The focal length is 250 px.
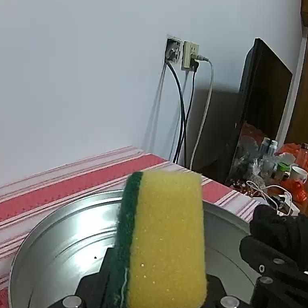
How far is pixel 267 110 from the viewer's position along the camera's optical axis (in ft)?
3.289

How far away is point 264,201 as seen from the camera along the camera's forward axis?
842mm

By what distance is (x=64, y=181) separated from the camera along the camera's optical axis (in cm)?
43.6

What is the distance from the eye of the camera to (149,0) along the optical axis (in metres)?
0.535

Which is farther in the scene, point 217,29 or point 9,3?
point 217,29

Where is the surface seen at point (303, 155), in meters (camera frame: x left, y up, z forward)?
(-0.866, 0.020, 1.249)

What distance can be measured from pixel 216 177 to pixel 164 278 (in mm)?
814

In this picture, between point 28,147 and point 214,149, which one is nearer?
point 28,147

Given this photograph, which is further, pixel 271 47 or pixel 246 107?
pixel 271 47

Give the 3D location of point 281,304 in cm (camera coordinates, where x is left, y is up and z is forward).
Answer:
(-5.5, -6.1, 8.0)

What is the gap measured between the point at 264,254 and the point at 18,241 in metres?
0.291

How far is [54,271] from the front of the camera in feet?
0.718

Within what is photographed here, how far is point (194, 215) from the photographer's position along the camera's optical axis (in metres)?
0.087

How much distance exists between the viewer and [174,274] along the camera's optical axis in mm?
72

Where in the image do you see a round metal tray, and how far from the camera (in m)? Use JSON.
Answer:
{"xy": [49, 256], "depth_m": 0.224}

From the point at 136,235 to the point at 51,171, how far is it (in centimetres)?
43.2

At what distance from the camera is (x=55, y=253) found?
23.2 cm

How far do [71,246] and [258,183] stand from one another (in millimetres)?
885
